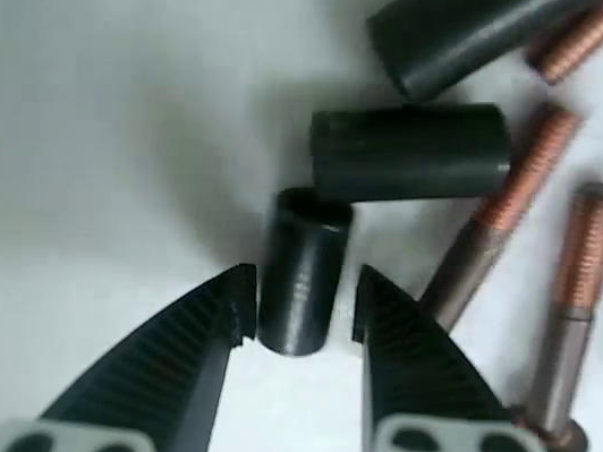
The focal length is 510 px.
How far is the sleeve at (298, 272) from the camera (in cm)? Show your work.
Physical size ≈ 1.9 cm
Edges: (263, 265), (339, 280)
Size in pixels = √((339 - 263)² + (280 - 265)²) = 77 px
Distance = focal length × physical size / size in pixels = 510 × 1.9 / 77 = 12.6 cm
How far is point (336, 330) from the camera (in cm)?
13.8
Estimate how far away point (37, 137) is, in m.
0.116
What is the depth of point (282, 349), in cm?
12.7
